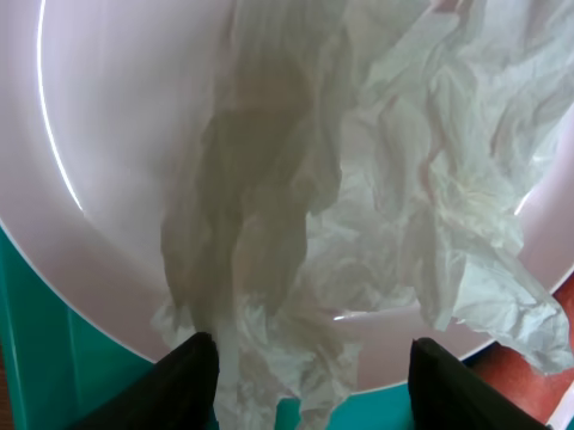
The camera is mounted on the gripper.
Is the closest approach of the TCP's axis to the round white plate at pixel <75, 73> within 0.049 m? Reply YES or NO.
NO

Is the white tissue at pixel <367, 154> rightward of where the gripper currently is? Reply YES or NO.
YES

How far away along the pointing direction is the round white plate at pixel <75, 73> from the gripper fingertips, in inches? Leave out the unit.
2.0

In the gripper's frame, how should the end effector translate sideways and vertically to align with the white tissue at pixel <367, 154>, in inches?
right: 0.6, then up: 1.5

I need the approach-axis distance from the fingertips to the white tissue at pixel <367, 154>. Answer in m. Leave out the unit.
0.036

